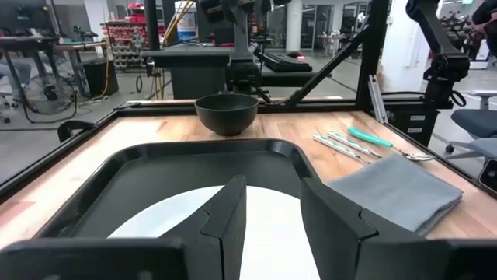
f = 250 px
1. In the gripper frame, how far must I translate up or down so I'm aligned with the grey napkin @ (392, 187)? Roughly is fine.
13 centimetres down
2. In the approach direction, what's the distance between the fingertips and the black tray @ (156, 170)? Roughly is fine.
32 centimetres
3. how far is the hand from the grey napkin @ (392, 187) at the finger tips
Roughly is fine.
33 centimetres
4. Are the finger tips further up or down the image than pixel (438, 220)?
Up
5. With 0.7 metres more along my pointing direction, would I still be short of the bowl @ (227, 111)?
Nope
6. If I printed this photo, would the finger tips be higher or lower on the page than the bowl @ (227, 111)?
Lower
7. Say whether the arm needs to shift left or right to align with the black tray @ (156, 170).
Left
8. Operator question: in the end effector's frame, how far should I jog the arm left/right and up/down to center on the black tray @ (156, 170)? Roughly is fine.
18 centimetres to the left and 15 centimetres down
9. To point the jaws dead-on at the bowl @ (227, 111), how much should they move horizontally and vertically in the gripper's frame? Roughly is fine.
6 centimetres to the left and 7 centimetres down
